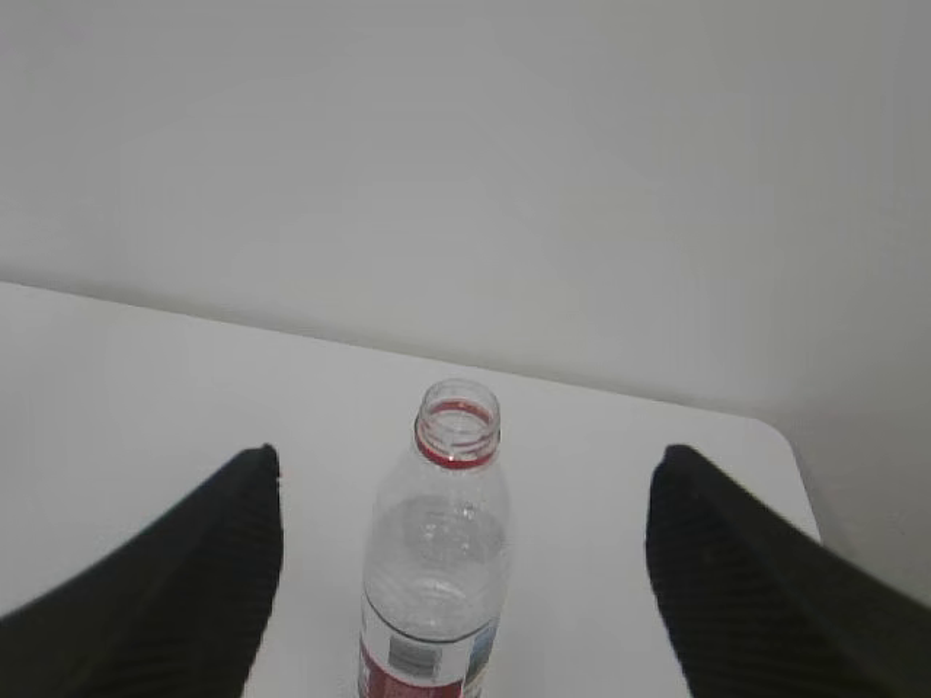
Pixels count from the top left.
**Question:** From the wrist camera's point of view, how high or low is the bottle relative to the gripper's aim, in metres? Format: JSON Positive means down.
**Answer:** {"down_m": 0.128}

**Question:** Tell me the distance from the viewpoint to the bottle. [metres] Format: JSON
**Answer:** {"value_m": 0.285}

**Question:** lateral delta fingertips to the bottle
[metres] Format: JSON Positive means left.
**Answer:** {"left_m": 0.007}

